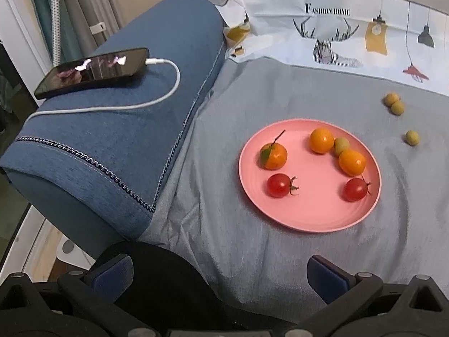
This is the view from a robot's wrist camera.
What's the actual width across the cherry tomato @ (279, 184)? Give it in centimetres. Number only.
3.4
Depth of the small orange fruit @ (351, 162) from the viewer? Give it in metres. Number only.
0.340
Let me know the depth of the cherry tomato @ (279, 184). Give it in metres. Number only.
0.332
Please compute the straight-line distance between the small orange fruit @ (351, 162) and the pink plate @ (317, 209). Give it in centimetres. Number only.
8.6
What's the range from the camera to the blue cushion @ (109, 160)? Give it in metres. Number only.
0.254
